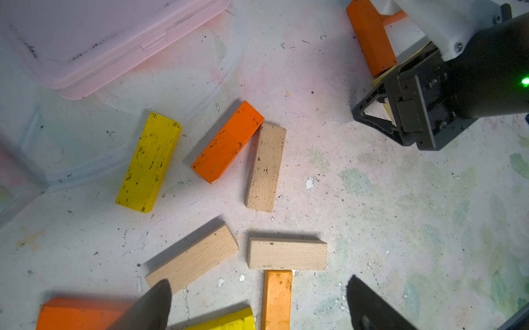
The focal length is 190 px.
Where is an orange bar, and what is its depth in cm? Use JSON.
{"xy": [364, 16], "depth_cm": 22.5}
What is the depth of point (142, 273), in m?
0.188
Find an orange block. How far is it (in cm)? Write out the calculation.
Position in the image: (212, 163)
Opposite edges: (201, 176), (255, 110)
Size in the image = sqrt((255 - 201)**2 + (176 - 110)**2) = 85 px
Physical size ~ 8.6 cm
Distance from the camera = focal length * physical size / size in the image = 190 * 8.6 / 85 = 19.2 cm
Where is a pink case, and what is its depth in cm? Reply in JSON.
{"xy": [78, 43], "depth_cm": 15.6}
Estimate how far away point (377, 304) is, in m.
0.072
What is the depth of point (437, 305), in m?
0.254
